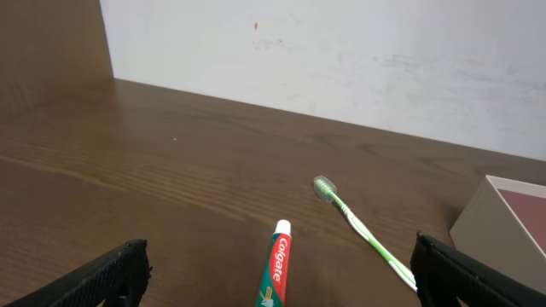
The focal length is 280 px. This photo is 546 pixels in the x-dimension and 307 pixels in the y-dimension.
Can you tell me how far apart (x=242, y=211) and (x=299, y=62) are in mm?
355

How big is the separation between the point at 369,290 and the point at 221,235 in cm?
16.3

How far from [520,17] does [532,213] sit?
1.118 ft

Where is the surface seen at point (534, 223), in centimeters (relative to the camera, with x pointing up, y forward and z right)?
(-8.2, 32.3, 30.5)

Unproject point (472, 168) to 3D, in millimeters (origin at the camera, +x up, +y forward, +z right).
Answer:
(-26, 499, 358)

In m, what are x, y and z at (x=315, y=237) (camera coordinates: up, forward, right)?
(-0.096, 0.319, 0.046)

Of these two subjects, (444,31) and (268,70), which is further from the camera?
(268,70)

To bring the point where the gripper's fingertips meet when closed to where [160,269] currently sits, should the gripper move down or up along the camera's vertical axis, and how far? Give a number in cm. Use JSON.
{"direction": "down", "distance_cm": 7.7}

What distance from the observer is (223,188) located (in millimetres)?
377

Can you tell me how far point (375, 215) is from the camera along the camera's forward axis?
0.364 m

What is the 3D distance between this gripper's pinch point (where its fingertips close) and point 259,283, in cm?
19.0

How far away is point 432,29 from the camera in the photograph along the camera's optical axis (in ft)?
1.597

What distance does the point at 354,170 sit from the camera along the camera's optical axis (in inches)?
17.73

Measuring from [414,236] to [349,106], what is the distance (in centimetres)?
32.6

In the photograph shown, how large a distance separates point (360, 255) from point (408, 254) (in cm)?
5.7

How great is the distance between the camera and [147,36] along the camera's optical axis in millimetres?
616

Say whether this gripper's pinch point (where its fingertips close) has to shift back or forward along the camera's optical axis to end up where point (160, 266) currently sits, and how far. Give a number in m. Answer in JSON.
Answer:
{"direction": "forward", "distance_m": 0.171}

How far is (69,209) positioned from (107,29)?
49.4 centimetres

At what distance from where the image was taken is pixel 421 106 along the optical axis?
557 mm

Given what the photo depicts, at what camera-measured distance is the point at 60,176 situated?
36.0 cm

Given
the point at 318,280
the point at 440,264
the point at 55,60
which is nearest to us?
the point at 440,264

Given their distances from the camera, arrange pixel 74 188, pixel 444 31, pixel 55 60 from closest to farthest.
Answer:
1. pixel 74 188
2. pixel 444 31
3. pixel 55 60

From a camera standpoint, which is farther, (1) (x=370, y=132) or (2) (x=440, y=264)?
(1) (x=370, y=132)

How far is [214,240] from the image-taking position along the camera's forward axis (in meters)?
0.300

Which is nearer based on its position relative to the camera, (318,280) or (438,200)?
(318,280)

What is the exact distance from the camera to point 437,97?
0.543 m

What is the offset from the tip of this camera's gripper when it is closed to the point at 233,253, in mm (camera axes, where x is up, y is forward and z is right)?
(-70, 194, -43)
